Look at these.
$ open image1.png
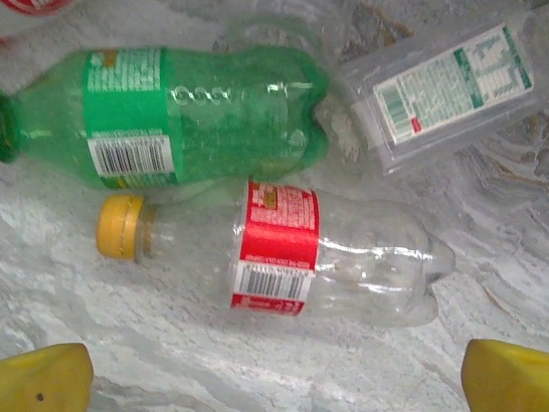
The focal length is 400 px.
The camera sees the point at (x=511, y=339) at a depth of 244 mm.
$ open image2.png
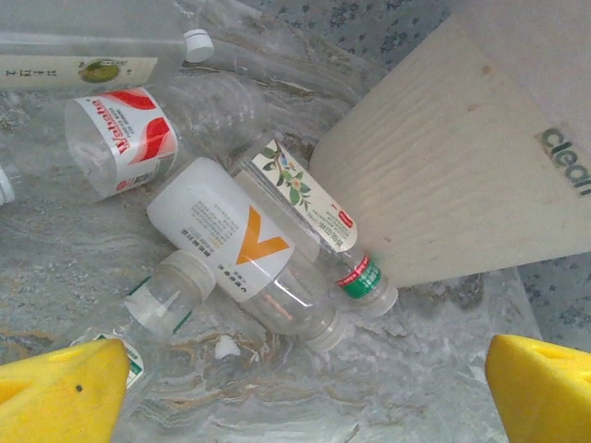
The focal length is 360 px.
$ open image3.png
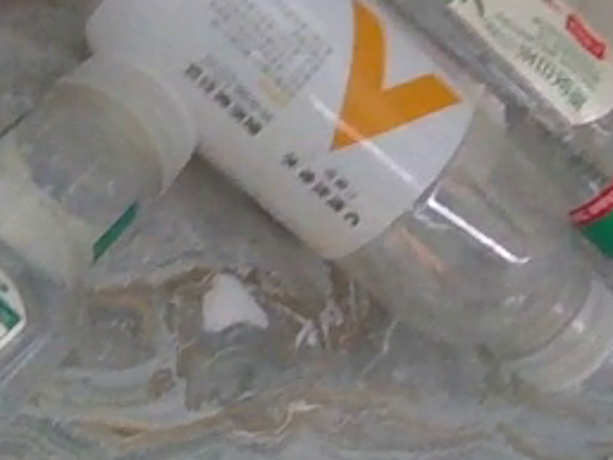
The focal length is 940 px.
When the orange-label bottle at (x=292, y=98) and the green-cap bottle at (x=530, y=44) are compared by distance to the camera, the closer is the orange-label bottle.
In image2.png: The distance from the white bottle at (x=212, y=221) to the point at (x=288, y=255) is 63 mm.
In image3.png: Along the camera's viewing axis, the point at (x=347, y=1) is 256 mm out.
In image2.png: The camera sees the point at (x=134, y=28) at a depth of 281 mm.
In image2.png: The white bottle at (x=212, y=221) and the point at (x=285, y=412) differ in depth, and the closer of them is the white bottle at (x=212, y=221).
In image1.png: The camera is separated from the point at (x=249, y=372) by 222 mm.
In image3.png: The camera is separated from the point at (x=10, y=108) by 267 mm.
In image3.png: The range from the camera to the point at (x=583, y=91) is 306 mm.
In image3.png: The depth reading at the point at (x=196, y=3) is 240 mm.
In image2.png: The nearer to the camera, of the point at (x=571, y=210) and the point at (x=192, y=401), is the point at (x=571, y=210).
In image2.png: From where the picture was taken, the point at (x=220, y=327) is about 294 mm away.
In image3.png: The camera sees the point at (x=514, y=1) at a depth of 305 mm.
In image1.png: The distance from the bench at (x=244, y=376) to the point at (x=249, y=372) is 4 mm.
